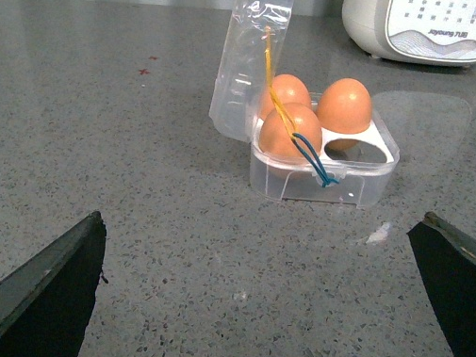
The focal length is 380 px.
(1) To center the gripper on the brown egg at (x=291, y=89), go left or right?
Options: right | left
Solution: right
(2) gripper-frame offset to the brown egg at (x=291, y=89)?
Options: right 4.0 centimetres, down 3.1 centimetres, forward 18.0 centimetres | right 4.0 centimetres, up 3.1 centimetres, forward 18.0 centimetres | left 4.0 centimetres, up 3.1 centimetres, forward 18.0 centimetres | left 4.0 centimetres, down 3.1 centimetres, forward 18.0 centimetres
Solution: right 4.0 centimetres, down 3.1 centimetres, forward 18.0 centimetres
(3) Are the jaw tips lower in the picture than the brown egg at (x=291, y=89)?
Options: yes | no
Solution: yes
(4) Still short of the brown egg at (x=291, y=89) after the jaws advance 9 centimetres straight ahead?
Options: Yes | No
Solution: Yes
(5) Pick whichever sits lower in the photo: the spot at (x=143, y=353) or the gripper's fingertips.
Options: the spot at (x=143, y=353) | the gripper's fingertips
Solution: the spot at (x=143, y=353)
